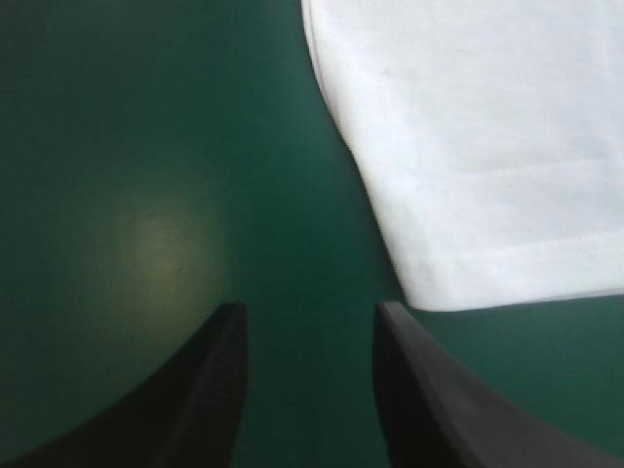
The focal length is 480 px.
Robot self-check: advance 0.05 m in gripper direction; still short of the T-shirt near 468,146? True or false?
True

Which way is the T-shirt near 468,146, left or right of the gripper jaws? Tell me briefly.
My answer: right.

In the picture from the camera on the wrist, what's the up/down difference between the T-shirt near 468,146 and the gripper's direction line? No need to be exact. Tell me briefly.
0.03 m up in the wrist view.

